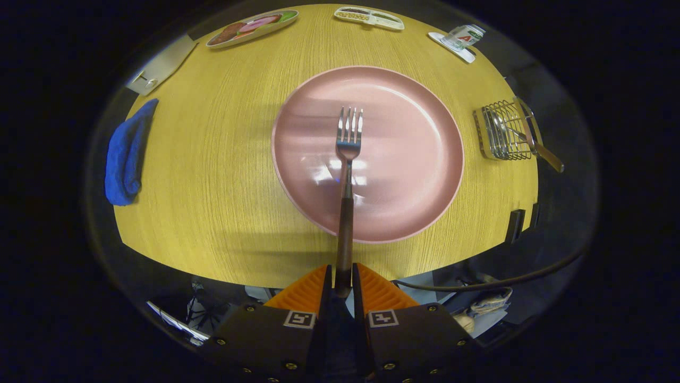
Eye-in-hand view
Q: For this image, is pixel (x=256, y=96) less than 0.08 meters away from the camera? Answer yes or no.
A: No
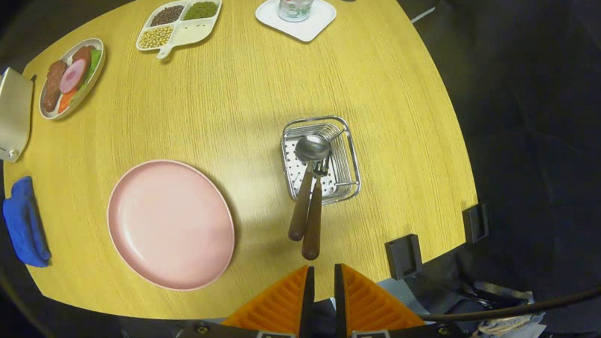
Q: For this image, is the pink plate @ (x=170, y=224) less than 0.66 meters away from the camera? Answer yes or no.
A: Yes
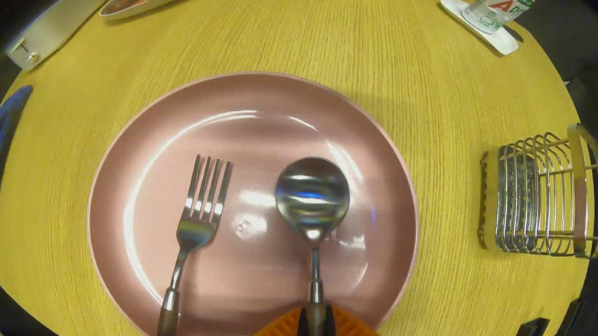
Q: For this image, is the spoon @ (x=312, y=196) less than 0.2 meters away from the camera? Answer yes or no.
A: Yes
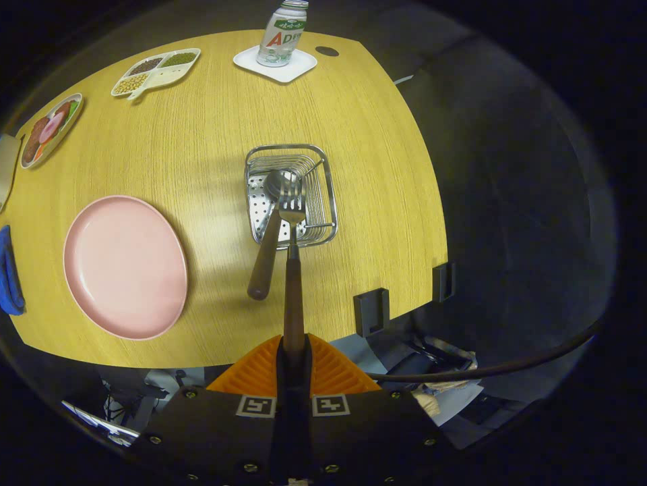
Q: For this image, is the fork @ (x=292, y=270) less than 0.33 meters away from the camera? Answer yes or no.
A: Yes
